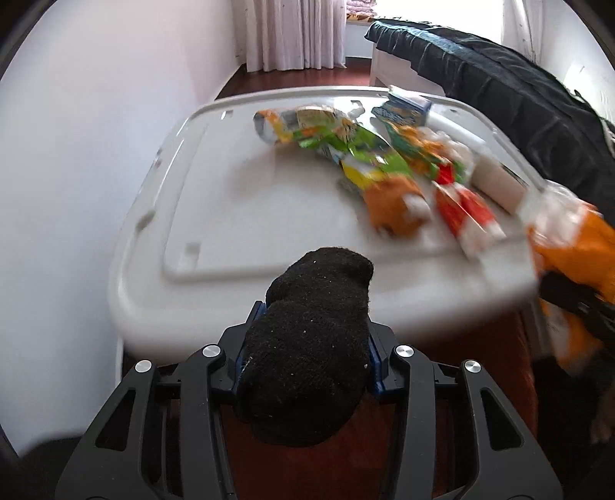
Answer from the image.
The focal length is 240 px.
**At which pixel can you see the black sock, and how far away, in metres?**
(311, 346), 0.071 metres

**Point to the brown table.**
This photo doesn't show any brown table.

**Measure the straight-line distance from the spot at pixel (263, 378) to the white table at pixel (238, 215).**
About 0.176 metres.

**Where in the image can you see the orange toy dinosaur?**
This photo doesn't show any orange toy dinosaur.

